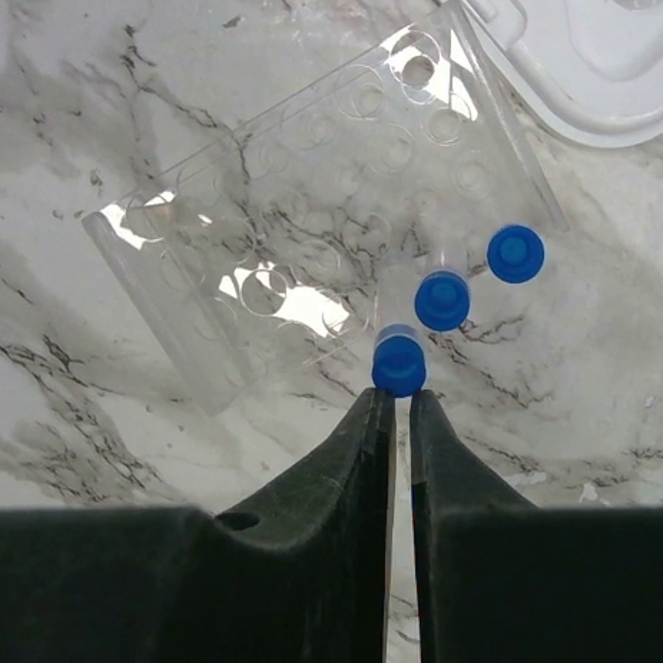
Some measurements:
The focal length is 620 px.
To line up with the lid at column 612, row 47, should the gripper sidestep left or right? right
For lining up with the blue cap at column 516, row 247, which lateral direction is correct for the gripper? right
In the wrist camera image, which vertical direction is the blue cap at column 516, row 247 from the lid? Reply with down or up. down
